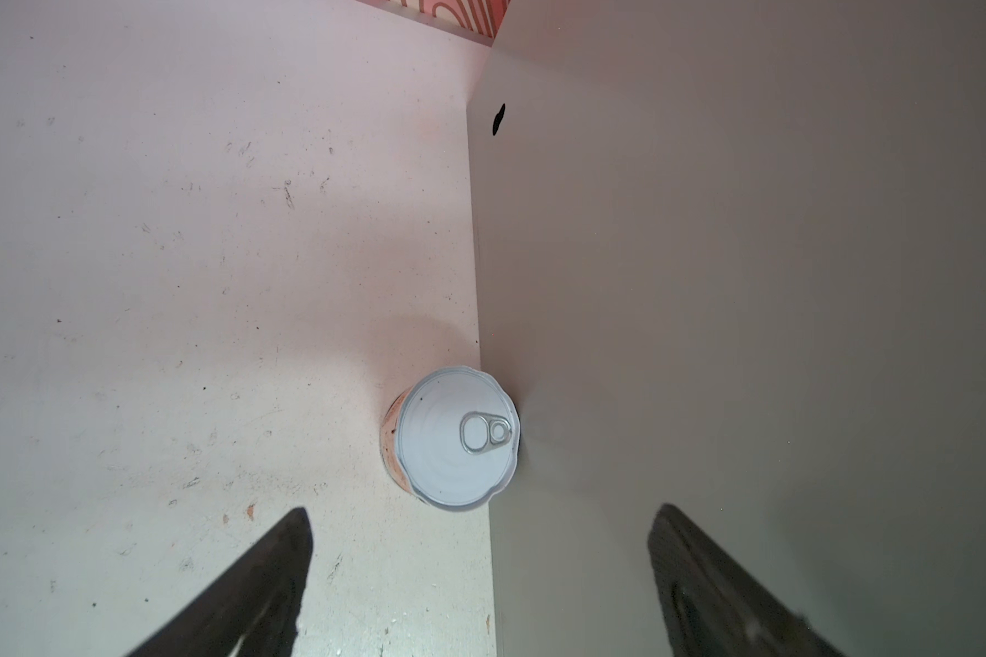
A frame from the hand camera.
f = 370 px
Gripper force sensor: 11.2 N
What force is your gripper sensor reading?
The gripper force sensor reads 11.2 N.

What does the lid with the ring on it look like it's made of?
It looks like metal.

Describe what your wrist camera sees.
A can with a ring-pull lid stands on a pale, scuffed surface, right up against a plain grey panel. Dark gripper fingers show at the bottom left and bottom right. At the top edge there is a small bit of something with a reddish-pink pattern.

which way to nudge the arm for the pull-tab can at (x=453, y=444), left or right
Left.

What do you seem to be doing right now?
I seem to be reaching down to pick up the can.

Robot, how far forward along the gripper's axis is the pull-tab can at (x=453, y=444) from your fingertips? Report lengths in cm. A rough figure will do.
10 centimeters.

